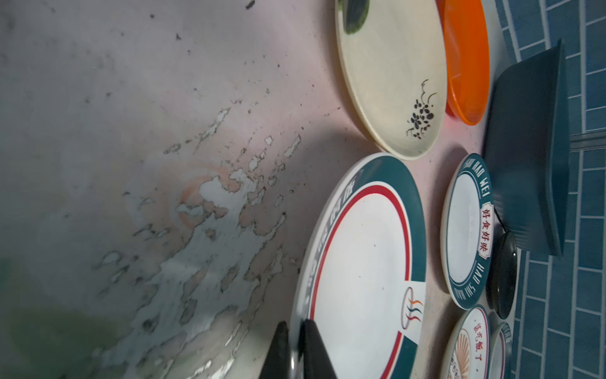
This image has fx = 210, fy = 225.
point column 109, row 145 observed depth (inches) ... 3
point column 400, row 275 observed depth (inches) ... 8
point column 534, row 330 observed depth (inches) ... 22
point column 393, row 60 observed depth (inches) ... 7
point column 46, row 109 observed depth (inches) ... 3
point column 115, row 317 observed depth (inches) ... 3
